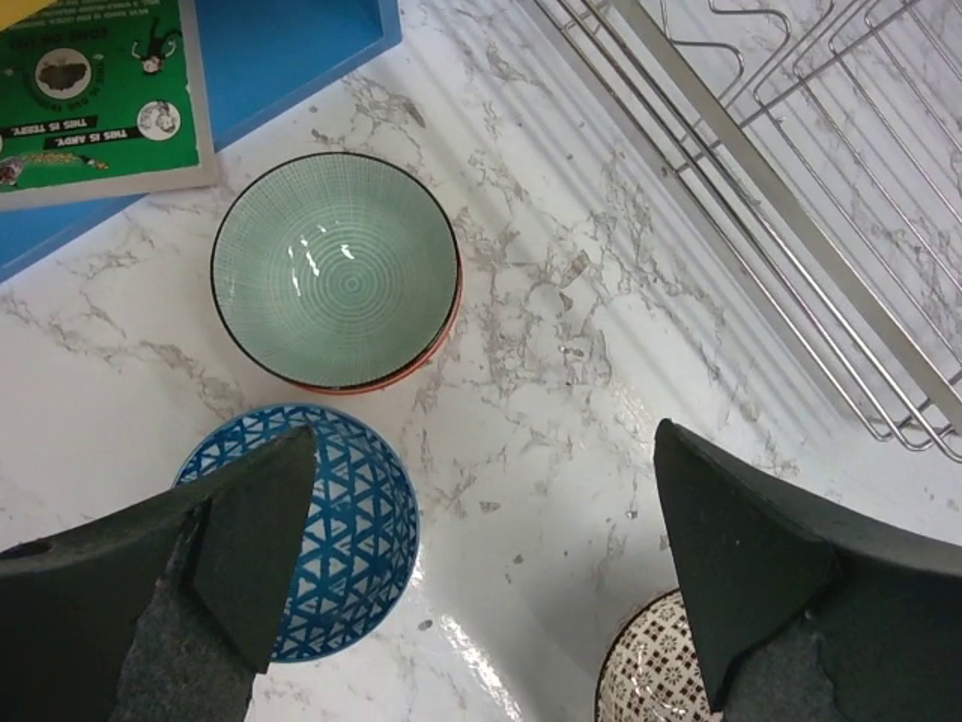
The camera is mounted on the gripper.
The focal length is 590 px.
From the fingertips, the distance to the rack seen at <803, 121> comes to 14 in.
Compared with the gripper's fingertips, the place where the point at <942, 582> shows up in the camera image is lower.
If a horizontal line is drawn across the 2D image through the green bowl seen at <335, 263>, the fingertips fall below it.
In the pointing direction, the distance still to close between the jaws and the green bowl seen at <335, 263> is 6 in.
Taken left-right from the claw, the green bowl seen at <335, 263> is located 3 in left.
